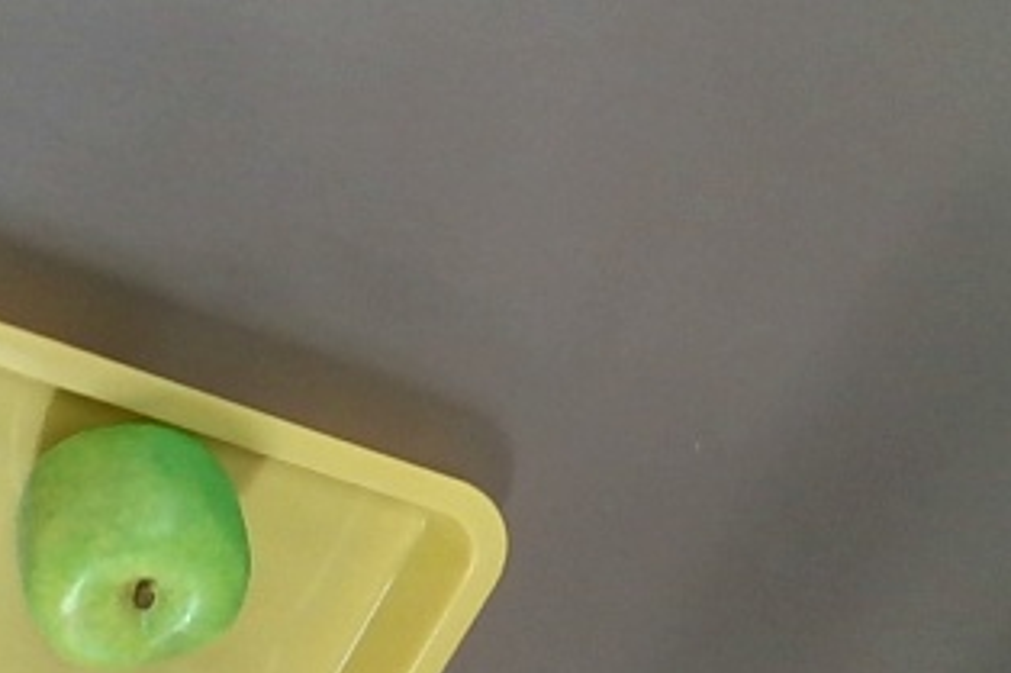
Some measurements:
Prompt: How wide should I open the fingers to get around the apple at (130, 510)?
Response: 3 in

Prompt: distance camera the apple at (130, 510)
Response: 15 in

